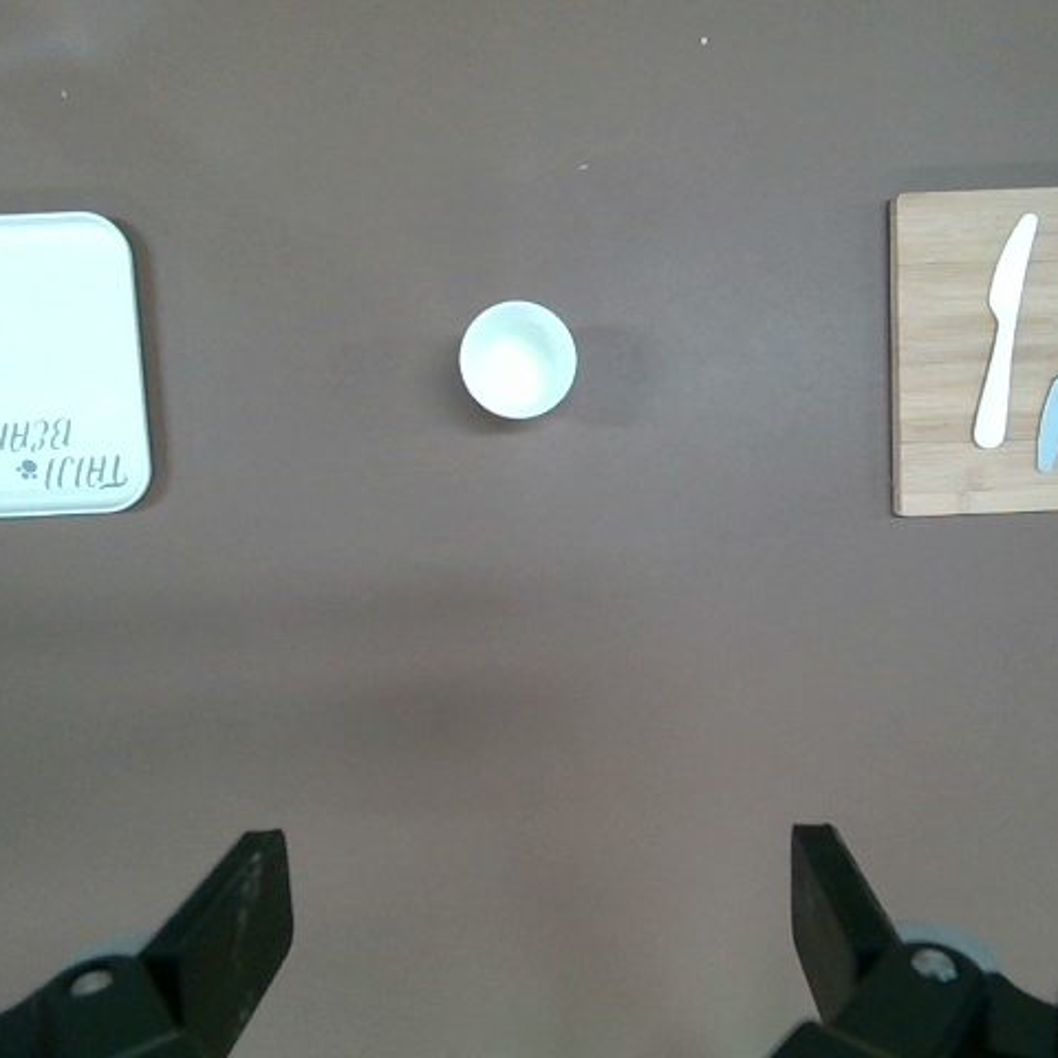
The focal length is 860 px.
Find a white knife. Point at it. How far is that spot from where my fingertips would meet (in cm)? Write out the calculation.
Where the fingertips would meet: pixel (540, 843), depth ≈ 16.4 cm
White knife: pixel (1003, 298), depth ≈ 62.9 cm
Forward = object depth - fingertip depth = 62.9 - 16.4 = 46.5 cm
Right of the fingertips ≈ 31.3 cm
Down from the fingertips ≈ -23.3 cm
Straight-line distance = √(forward² + right² + down²) = √(46.5² + 31.3² + (-23.3)²) = 60.7 cm
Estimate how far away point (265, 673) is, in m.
0.66
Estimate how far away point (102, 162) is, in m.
0.62
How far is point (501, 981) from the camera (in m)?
0.69
